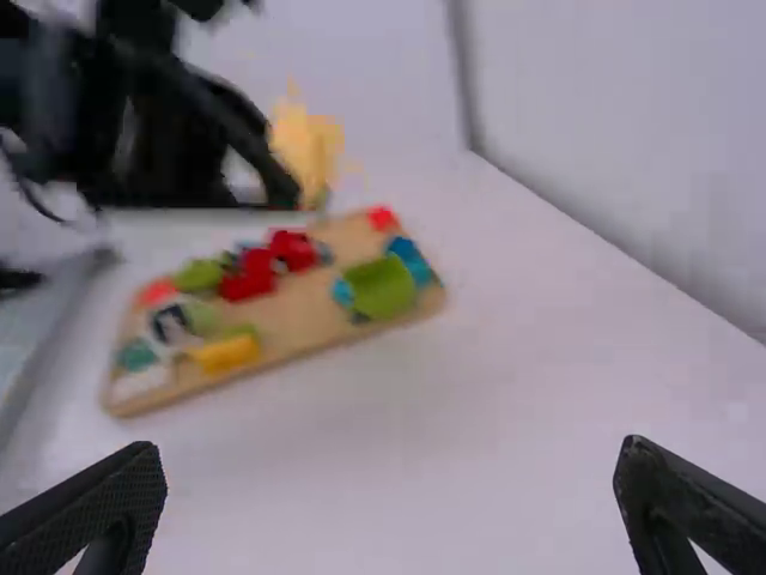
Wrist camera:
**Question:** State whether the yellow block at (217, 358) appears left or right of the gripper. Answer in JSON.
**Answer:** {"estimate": "left"}

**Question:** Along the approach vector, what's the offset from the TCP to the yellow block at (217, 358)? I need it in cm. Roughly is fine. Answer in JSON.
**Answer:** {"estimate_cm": 33}

